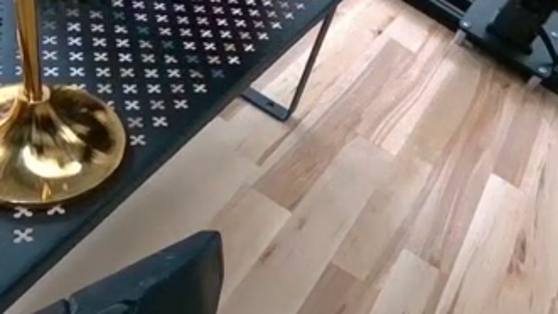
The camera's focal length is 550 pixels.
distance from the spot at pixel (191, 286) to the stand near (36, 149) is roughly 15.9 cm
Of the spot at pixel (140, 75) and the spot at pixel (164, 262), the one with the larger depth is the spot at pixel (140, 75).
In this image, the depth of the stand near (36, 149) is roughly 22.9 cm.
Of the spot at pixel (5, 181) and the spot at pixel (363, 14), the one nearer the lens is the spot at pixel (5, 181).
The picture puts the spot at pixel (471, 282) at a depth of 42.7 cm.
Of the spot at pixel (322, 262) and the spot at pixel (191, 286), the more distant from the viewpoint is the spot at pixel (322, 262).
